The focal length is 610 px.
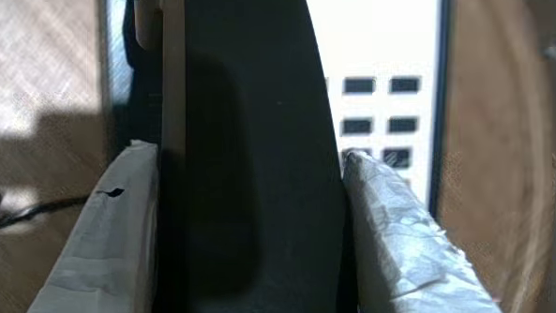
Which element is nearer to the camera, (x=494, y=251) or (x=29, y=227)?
(x=29, y=227)

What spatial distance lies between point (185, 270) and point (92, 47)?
0.21m

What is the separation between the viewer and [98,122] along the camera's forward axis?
27.8 cm

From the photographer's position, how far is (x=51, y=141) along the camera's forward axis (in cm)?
27.2

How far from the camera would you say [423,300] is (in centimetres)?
8.3

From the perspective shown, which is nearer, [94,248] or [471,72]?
[94,248]

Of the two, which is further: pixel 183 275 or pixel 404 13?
pixel 404 13

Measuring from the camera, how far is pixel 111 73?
0.792ft

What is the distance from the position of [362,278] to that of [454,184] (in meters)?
0.26

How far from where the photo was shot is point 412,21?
0.27m

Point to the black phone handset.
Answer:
(238, 87)

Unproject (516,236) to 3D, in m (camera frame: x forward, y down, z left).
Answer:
(0.348, 0.044, -0.127)

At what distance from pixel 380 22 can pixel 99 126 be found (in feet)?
0.43

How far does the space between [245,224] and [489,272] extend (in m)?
0.28

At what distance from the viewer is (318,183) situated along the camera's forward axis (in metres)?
0.11

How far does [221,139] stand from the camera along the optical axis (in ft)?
0.34

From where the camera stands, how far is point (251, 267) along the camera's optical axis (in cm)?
9.7

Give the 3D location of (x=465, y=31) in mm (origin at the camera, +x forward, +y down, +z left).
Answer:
(344, -66, -97)
